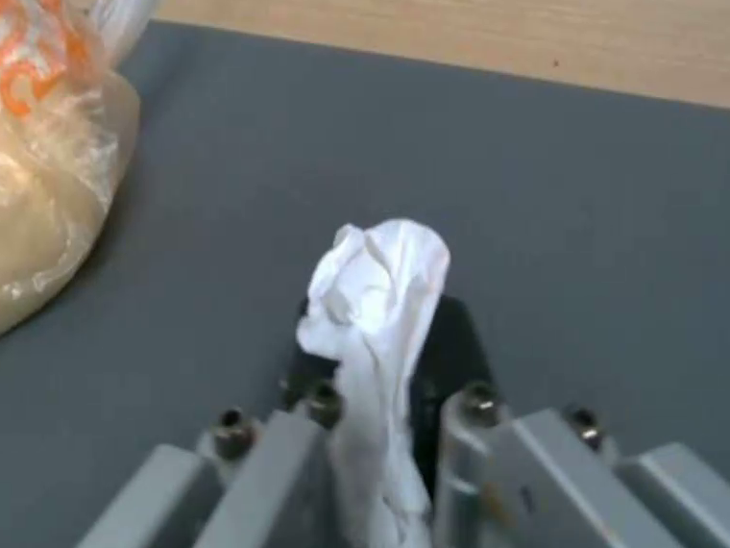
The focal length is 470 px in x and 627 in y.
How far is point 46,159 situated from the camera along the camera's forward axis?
123mm

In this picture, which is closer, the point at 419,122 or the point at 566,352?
the point at 566,352

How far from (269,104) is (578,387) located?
0.145 meters

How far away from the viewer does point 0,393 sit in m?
0.122

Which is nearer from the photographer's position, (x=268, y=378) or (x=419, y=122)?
(x=268, y=378)

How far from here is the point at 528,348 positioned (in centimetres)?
14.2

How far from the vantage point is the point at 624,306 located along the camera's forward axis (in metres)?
0.153

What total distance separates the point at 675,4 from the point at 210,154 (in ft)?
0.872

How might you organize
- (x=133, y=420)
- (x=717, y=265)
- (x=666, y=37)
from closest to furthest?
(x=133, y=420)
(x=717, y=265)
(x=666, y=37)

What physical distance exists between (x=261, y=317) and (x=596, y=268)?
0.364ft

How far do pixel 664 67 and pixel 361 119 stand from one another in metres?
0.154

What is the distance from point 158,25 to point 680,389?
0.819ft

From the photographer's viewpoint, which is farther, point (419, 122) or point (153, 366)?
point (419, 122)

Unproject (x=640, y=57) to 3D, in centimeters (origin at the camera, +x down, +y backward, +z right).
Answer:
(-8.1, -24.2, 13.6)

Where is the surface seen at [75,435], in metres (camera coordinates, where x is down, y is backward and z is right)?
(0.032, -0.118, -0.077)

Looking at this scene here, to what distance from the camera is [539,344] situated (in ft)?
0.467

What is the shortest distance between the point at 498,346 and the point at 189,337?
92 millimetres

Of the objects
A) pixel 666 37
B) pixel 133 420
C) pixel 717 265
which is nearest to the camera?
pixel 133 420

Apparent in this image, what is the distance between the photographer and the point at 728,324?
0.499 ft

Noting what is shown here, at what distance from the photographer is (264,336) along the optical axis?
0.452 ft

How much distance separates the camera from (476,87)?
0.213m

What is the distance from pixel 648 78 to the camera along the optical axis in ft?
0.758

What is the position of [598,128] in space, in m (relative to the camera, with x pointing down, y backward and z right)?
(-0.046, -0.204, 0.098)
